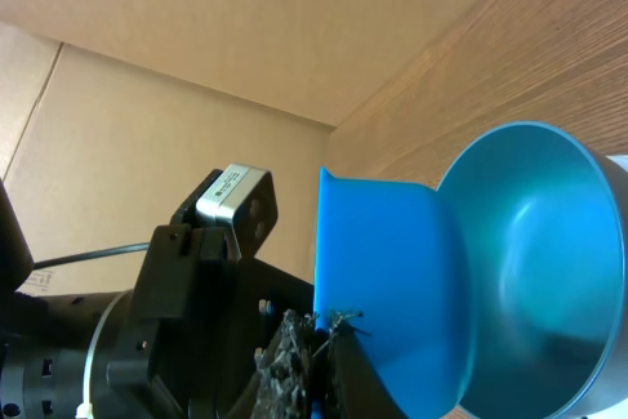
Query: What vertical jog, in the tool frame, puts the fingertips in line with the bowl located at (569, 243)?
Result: 7.0 centimetres down
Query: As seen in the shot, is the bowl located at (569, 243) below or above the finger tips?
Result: above
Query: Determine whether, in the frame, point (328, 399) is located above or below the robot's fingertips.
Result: below
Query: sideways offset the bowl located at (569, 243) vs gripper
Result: 15.1 centimetres to the right
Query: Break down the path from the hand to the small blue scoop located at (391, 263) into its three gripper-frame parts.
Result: 1.8 centimetres to the right, 0.2 centimetres up, 2.7 centimetres forward
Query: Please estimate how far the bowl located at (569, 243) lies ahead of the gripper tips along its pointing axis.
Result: 15.1 centimetres
